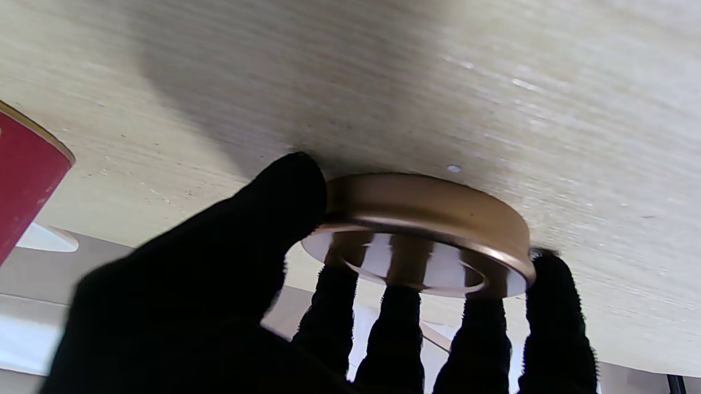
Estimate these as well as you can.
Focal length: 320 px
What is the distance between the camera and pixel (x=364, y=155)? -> 9.7 cm
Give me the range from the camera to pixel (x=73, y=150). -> 15.1 cm
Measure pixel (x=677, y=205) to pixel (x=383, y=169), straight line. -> 8.3 cm
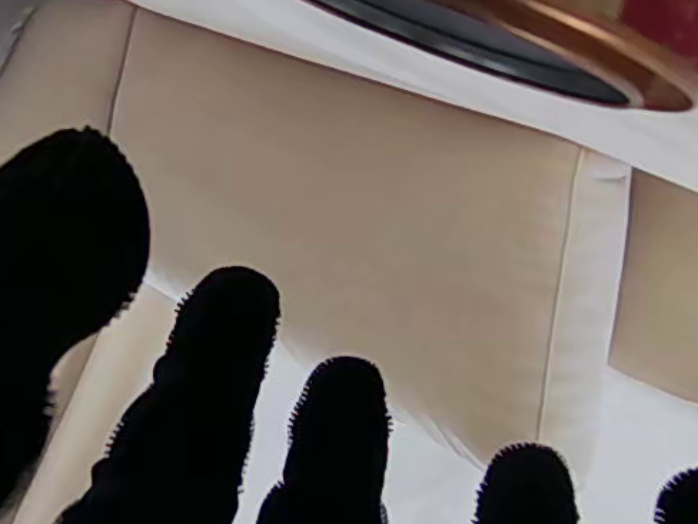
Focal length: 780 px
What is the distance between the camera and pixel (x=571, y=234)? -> 53.4 cm
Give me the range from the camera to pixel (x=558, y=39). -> 11.7 cm
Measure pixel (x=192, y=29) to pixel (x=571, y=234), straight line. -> 35.6 cm
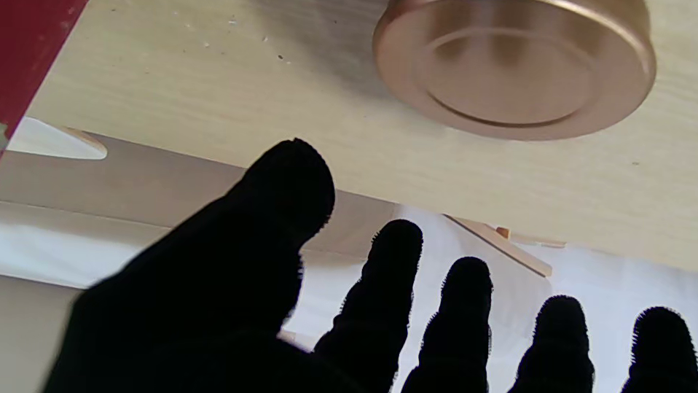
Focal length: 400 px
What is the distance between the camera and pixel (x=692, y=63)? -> 11.7 cm
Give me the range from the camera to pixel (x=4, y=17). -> 13.9 cm
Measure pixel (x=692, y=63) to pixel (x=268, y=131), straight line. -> 25.1 cm
